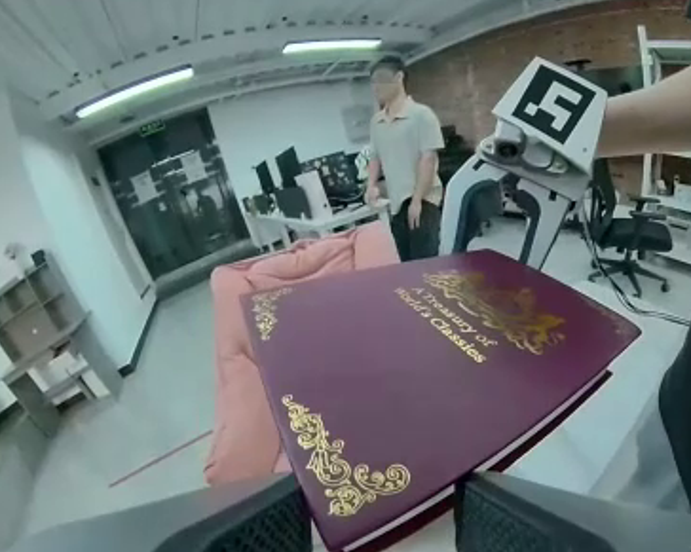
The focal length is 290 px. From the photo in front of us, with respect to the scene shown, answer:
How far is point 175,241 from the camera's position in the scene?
4.960 metres

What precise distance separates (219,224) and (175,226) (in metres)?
0.771

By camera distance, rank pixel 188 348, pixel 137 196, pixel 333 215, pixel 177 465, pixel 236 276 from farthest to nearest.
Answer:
pixel 137 196
pixel 188 348
pixel 333 215
pixel 177 465
pixel 236 276

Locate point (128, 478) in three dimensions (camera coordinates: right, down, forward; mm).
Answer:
(-1444, 1199, 1345)

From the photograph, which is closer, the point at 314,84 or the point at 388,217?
the point at 388,217

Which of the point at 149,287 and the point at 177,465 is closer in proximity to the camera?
the point at 177,465

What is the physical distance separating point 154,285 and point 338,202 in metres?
4.250

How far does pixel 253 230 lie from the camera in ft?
17.442

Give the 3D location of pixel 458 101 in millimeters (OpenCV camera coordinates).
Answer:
(1654, -2787, 4088)

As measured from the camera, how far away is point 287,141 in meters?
5.354

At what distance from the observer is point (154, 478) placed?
4.306ft

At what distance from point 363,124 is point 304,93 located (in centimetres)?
132.5

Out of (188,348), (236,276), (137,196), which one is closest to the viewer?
(236,276)

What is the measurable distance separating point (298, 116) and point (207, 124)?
163.0cm

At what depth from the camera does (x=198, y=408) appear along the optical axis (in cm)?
181.4

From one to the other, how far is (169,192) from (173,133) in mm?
1000

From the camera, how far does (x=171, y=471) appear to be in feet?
4.409

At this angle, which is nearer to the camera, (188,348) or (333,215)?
(333,215)

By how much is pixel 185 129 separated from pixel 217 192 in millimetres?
1226

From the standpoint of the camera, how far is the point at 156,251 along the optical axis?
4.839 meters

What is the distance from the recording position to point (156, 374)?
2438 millimetres

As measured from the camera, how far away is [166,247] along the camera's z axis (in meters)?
4.910

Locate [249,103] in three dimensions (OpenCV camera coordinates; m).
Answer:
(-1.736, -3.120, 4.926)
